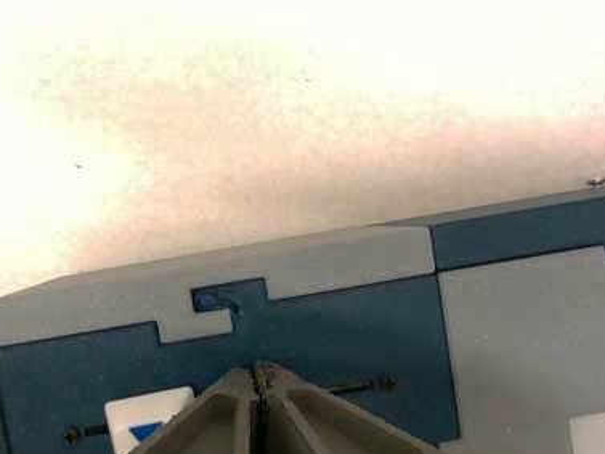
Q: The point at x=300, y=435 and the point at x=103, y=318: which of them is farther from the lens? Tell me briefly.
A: The point at x=103, y=318 is further away.
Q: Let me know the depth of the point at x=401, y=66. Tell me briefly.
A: Roughly 23.8 cm from the viewpoint.
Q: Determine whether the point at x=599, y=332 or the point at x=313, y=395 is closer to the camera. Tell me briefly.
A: The point at x=313, y=395 is in front.
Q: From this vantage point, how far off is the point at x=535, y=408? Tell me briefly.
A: Roughly 15.8 cm from the viewpoint.
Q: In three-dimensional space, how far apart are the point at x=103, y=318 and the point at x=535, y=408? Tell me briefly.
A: I'd say 9.8 cm.
